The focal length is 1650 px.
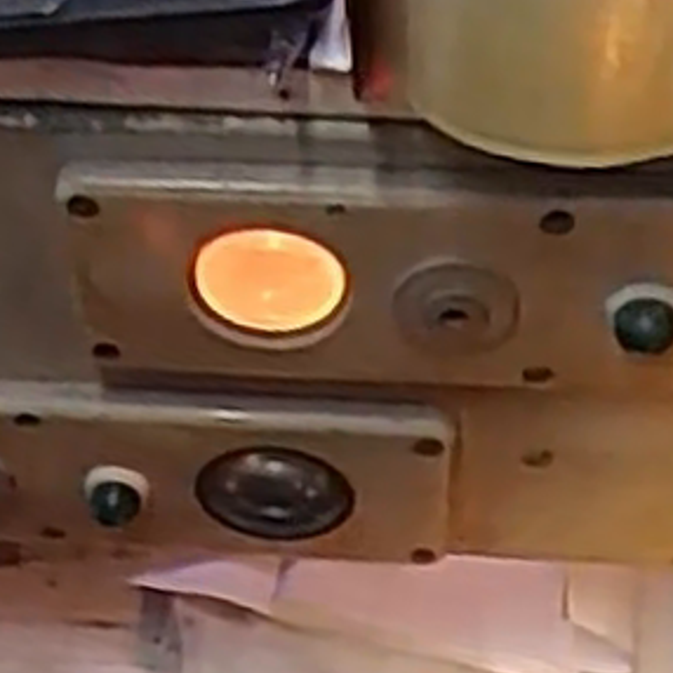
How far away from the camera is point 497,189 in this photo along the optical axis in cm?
37.8

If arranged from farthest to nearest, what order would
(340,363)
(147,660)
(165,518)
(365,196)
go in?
(147,660) > (165,518) > (340,363) > (365,196)

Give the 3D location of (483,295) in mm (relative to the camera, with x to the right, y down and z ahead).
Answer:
(35, -10, 396)

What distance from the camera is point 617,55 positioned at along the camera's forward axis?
316 mm

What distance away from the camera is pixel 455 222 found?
38.2cm

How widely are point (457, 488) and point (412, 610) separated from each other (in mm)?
129

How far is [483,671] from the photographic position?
0.572 meters

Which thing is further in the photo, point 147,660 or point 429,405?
point 147,660

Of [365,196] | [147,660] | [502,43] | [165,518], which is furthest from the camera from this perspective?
[147,660]

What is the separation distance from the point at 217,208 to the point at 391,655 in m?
0.239

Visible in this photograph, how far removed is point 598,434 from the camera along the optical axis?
45.6 cm

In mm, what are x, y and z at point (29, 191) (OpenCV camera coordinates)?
(-74, -35, 396)

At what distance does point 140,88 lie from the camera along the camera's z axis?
0.374 metres

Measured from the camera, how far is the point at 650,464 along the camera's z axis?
0.465 meters

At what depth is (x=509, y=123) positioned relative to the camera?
0.333 m

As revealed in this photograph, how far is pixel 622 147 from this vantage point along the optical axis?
333 millimetres

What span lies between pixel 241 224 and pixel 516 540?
0.494 feet

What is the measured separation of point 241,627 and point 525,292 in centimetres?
23.3

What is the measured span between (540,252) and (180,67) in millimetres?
94

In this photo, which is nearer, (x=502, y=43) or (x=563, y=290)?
(x=502, y=43)

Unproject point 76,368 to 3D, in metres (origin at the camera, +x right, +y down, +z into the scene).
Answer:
(-0.070, 0.009, 0.443)

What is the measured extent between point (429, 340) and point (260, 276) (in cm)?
4.5

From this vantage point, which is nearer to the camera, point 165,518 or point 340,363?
point 340,363
